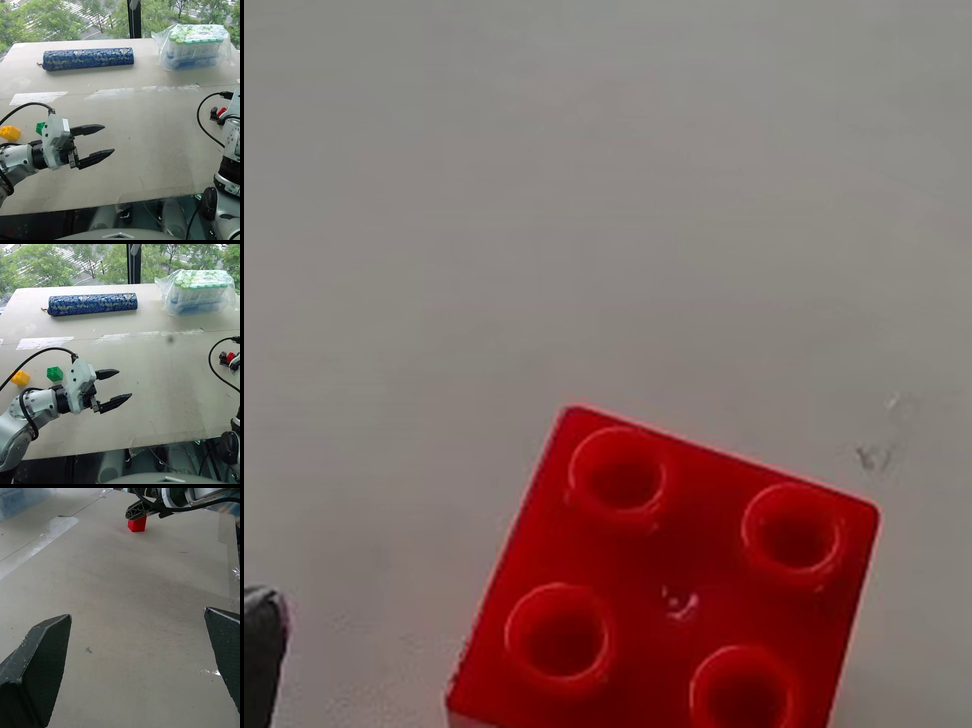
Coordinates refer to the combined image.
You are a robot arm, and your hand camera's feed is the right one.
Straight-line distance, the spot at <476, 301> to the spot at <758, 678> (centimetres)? 7
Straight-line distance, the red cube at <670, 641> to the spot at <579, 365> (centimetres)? 6
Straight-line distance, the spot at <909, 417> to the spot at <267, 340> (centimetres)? 8
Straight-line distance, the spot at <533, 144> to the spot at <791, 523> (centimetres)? 8
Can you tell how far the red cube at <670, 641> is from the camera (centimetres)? 10
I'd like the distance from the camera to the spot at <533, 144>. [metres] 0.17
